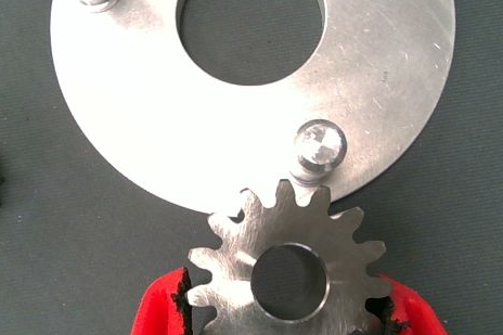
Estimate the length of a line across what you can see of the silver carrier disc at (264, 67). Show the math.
Real span ≈ 13.1 cm
Endpoints: (55, 67), (449, 67)
Span in pixels = 449 - 55 = 394 px
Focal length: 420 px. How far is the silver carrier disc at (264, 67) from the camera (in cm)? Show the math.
Depth = focal length × real span / span in pixels = 420 × 13.1 / 394 = 14.0 cm
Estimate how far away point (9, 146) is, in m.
0.146
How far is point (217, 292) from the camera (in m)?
0.083
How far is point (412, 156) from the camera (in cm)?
14.1
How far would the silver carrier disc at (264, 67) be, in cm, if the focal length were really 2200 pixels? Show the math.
Depth = focal length × real span / span in pixels = 2200 × 13.1 / 394 = 73.1 cm
